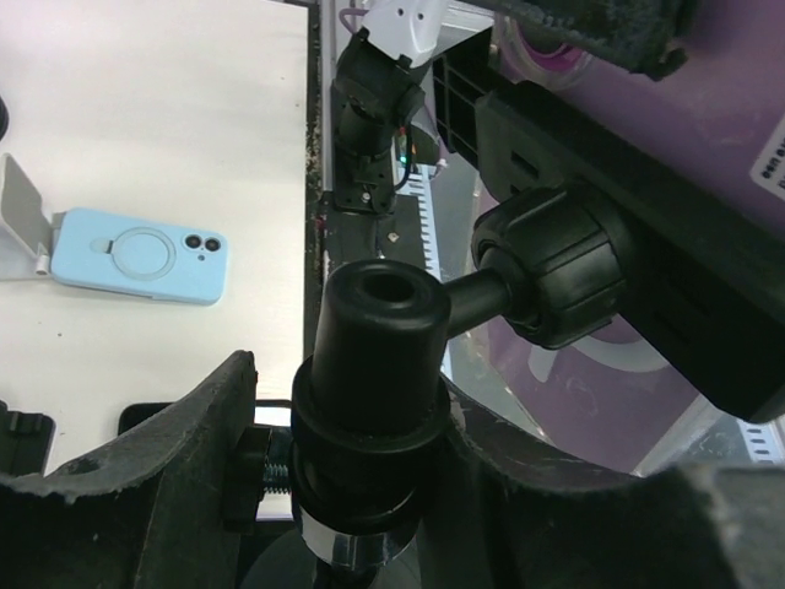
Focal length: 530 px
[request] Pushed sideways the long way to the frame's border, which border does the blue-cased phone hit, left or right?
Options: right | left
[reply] right
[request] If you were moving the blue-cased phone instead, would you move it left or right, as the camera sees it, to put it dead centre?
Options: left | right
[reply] right
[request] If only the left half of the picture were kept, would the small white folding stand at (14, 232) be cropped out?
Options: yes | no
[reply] no
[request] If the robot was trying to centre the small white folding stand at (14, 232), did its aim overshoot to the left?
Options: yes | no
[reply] no
